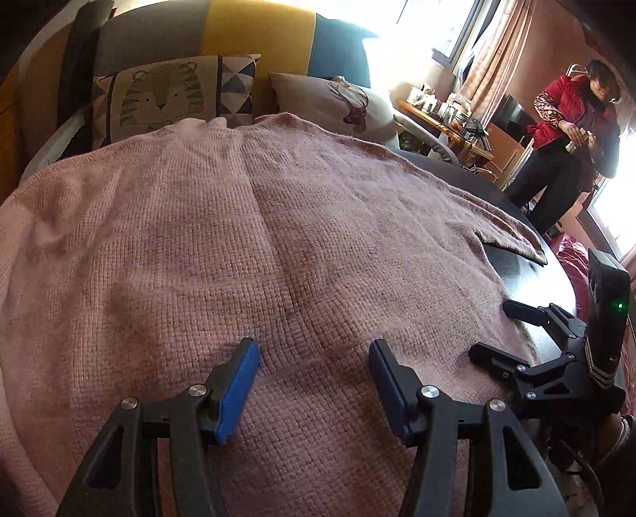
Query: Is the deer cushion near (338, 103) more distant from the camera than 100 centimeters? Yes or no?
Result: no
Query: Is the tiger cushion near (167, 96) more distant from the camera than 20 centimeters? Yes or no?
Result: yes
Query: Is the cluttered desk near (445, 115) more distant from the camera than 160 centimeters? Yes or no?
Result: no
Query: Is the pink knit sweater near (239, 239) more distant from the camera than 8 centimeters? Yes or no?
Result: yes
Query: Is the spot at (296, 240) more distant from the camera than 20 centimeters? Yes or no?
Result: no
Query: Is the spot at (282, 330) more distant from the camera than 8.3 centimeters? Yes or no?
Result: yes
